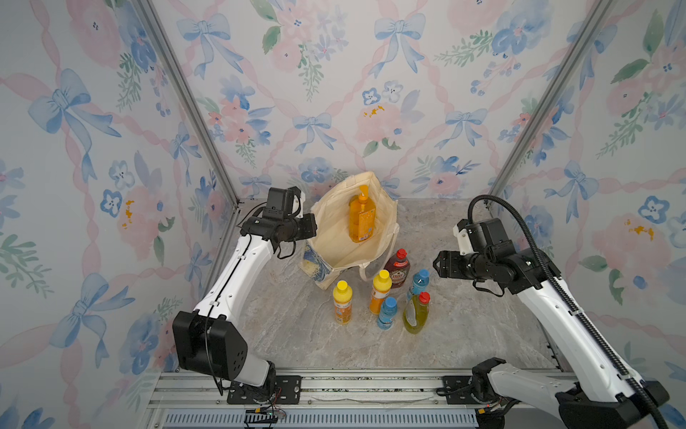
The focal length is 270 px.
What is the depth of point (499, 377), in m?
0.618
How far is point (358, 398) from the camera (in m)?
0.750
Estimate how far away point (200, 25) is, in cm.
75.5
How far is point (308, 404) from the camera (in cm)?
73.5
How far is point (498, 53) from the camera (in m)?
0.813
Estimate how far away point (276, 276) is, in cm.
99.1
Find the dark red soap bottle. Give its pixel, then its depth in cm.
(398, 266), 85.5 cm
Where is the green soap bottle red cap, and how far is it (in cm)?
(415, 314), 78.4 cm
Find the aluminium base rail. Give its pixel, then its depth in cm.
(332, 399), 74.8 cm
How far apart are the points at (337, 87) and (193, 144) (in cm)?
55.4
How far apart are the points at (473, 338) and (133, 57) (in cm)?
124.6
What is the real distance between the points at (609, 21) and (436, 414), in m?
1.149
